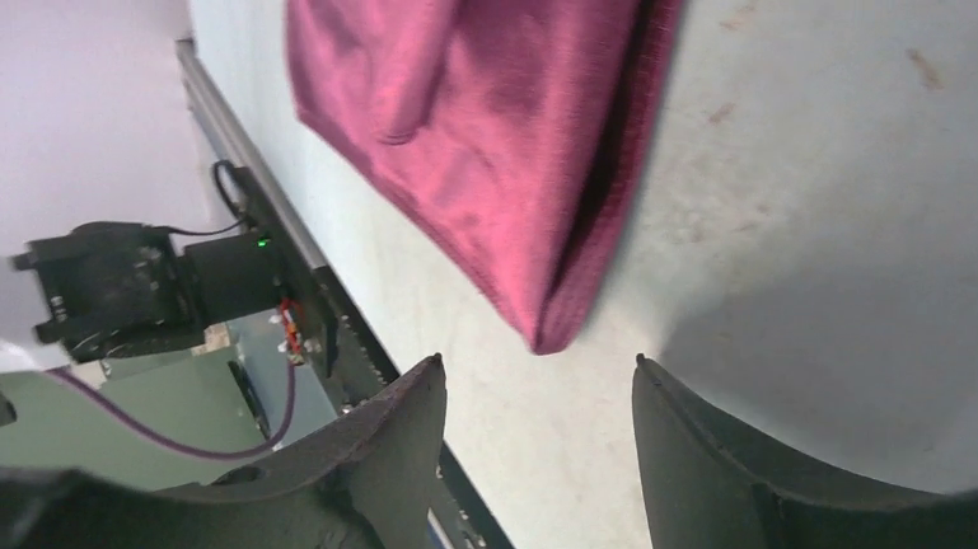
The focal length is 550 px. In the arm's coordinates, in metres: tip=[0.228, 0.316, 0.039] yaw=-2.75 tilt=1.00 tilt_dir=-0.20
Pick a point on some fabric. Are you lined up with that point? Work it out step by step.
Fabric: pixel (481, 101)
Spot straight below the gripper: (609, 339)
Error right in the image: about -0.056 m
Error up in the image: about 0.066 m
Image right, in the arm's axes = (cos(yaw), sin(yaw)) = (cos(-2.75), sin(-2.75)) = (-0.924, -0.382)
Image up, in the arm's axes = (-sin(yaw), cos(yaw)) = (0.382, -0.924)
Move = error right * image right + error up * image up = -0.056 * (-0.924, -0.382) + 0.066 * (0.382, -0.924) = (0.077, -0.040) m
Goal = tip + move = (0.228, 0.316) + (0.077, -0.040) = (0.305, 0.276) m
Length of the move = sqrt(0.077^2 + (-0.040)^2) = 0.087 m
Lined up (within 0.02 m)? 0.087 >= 0.02, so no
